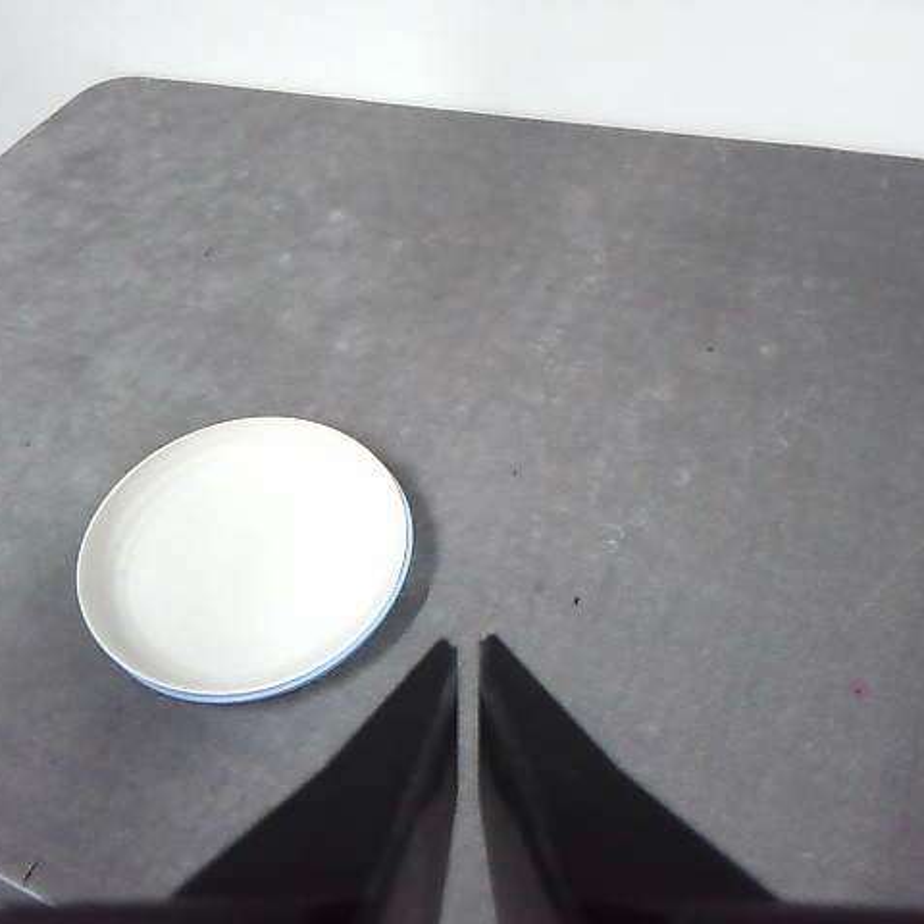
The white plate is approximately 0.197 metres in width.
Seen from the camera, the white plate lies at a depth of 0.556 metres.
